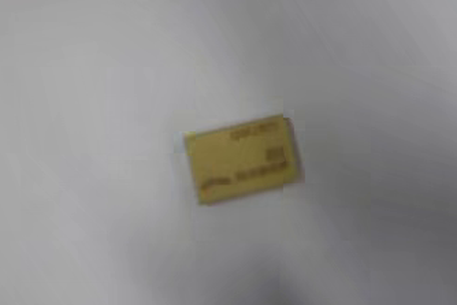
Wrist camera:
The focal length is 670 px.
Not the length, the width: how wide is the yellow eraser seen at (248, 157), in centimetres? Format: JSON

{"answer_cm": 2.2}

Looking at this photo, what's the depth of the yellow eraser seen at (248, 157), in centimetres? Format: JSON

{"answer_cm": 21.1}

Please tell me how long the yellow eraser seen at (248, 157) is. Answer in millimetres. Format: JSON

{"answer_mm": 33}

